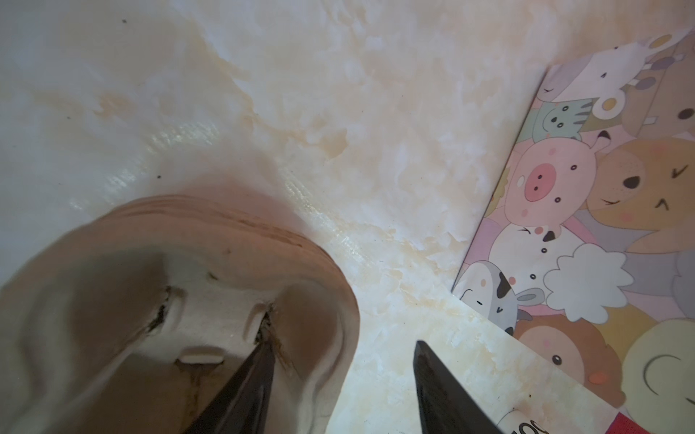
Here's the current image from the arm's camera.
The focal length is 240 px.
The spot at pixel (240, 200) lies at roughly 146 mm from the camera.
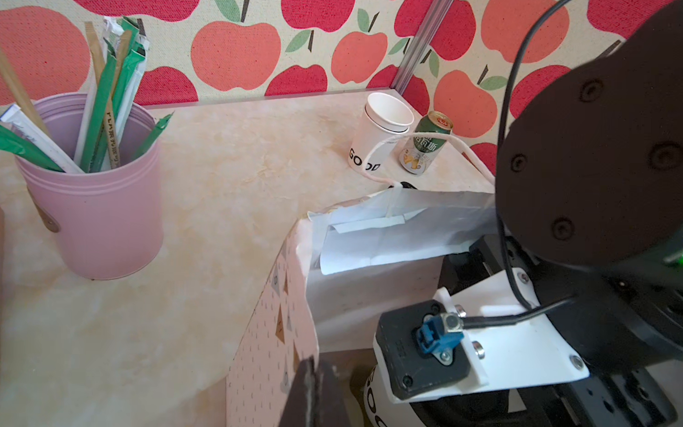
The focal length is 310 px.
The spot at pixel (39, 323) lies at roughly 279 mm from the camera.
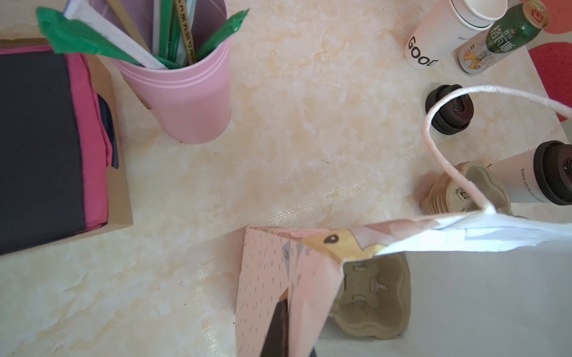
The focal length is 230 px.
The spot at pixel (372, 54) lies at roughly 430 mm from the camera.
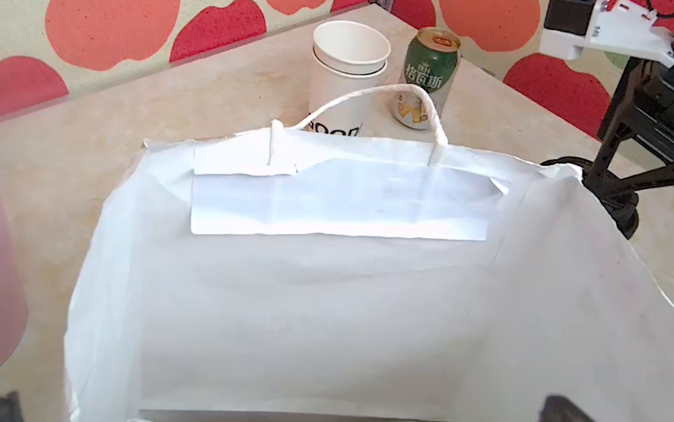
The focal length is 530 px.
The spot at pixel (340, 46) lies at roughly 574 mm from the camera.
